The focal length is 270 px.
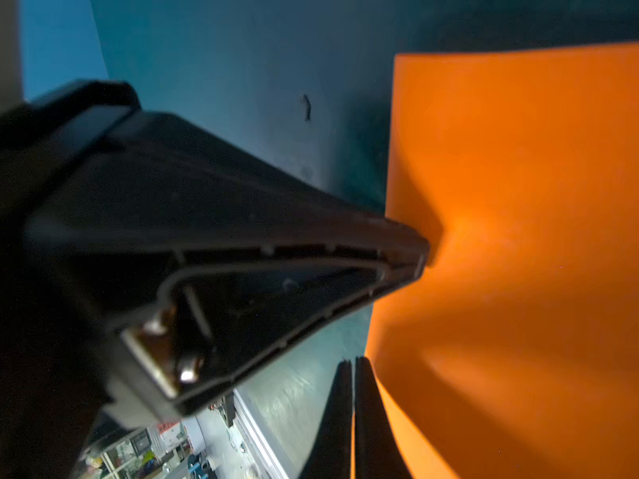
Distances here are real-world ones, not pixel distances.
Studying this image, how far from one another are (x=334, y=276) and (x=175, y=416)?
0.053m

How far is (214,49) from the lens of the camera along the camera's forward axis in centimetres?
15.4

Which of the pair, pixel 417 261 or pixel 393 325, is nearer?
pixel 417 261

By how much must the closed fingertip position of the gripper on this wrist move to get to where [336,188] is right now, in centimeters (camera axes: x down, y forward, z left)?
(-6.4, 1.1, 0.2)

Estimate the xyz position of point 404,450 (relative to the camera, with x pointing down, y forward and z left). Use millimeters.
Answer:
(81, 113, -36)

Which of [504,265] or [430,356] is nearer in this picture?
[504,265]

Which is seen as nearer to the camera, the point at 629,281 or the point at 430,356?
the point at 629,281

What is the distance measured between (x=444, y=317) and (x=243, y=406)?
32.4 cm

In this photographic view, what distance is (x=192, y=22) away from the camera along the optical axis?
16.7 cm

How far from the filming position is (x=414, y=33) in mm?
66

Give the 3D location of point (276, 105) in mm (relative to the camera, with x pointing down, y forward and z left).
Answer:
(-58, 123, 19)

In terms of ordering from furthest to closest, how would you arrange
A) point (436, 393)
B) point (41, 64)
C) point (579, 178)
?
point (41, 64) → point (436, 393) → point (579, 178)

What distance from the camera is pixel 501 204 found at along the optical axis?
59 millimetres

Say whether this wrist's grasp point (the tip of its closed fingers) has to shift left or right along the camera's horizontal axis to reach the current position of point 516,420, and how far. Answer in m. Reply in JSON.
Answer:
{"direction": "right", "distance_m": 0.046}

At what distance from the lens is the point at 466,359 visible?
0.261 feet

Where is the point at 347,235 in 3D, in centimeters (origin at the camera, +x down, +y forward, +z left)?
(-0.1, 6.4, -0.7)

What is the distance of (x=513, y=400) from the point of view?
0.072 m

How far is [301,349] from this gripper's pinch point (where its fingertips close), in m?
0.083

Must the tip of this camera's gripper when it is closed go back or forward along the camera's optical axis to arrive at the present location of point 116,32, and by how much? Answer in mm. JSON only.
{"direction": "forward", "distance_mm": 235}

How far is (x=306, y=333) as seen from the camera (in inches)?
3.18

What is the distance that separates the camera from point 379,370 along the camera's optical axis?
10.7 centimetres

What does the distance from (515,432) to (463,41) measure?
99 millimetres

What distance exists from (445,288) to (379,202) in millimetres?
34

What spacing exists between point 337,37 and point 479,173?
0.064m

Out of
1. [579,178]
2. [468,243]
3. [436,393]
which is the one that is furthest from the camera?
[436,393]

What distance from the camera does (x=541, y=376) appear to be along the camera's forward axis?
6.5 cm

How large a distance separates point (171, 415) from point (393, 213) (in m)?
0.080
